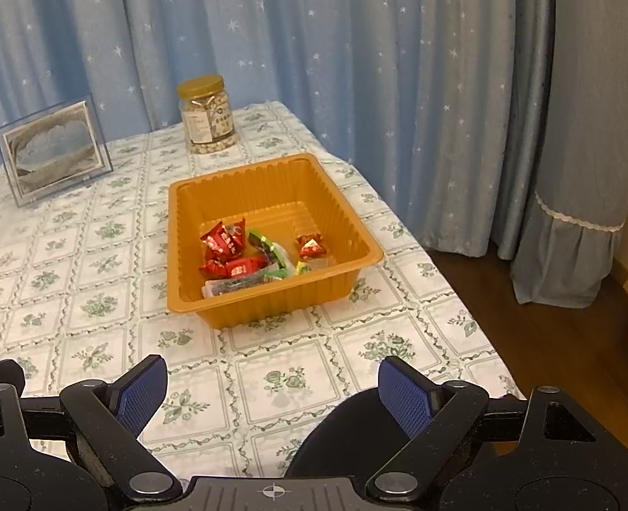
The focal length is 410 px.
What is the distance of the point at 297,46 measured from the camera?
103.0cm

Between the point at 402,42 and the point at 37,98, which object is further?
the point at 402,42

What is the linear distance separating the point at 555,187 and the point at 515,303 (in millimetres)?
467

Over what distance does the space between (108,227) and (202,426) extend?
40.4 centimetres

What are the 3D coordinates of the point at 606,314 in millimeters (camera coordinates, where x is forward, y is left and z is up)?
(1340, -1153, -222)

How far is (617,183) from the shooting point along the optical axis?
104.4cm

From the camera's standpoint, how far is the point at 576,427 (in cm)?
7.2

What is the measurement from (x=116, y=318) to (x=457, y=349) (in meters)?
0.38

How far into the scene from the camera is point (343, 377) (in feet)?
1.23

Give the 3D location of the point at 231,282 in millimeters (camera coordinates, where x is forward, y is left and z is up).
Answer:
(438, 87, -29)

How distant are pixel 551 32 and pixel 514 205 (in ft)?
2.09

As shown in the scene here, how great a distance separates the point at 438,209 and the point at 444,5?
748mm

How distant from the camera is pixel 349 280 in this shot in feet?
1.42

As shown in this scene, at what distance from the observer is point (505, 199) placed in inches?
57.45

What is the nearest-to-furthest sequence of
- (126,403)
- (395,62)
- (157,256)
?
(126,403)
(157,256)
(395,62)

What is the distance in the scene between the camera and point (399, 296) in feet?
1.47

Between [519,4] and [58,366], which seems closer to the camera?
[58,366]

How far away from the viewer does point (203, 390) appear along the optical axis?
37.2 cm

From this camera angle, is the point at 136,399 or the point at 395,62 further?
the point at 395,62

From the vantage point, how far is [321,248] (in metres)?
0.51

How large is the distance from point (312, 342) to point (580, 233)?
1.20m

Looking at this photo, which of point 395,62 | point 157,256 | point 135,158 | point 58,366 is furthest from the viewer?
point 395,62

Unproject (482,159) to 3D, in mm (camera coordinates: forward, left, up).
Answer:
(1352, -591, 332)
